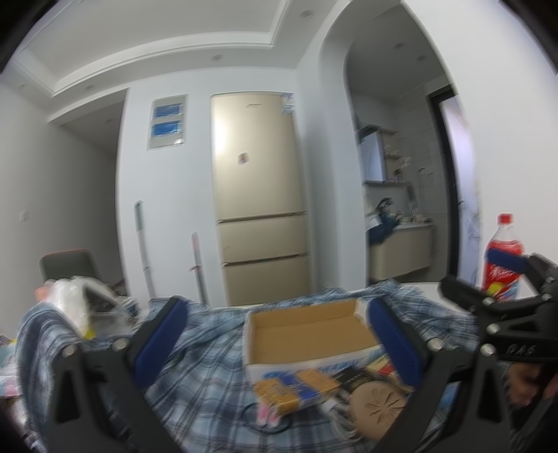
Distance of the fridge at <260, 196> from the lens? 4.0 ft or so.
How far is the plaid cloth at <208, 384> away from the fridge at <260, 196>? Best guess: 3.5 ft.
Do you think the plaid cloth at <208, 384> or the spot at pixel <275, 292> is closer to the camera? The plaid cloth at <208, 384> is closer.
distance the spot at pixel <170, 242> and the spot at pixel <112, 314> I'd say 4.4 ft.
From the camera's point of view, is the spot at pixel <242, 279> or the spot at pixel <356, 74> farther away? The spot at pixel <356, 74>, it's more distant.
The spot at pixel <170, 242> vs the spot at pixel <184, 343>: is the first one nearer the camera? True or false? false
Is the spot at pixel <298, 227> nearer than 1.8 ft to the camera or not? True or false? false
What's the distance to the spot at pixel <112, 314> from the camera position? Estimated at 1.1 ft.
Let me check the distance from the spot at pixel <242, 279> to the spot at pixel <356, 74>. ~6.9 ft
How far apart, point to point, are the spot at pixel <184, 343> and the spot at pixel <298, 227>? About 3.4 ft.
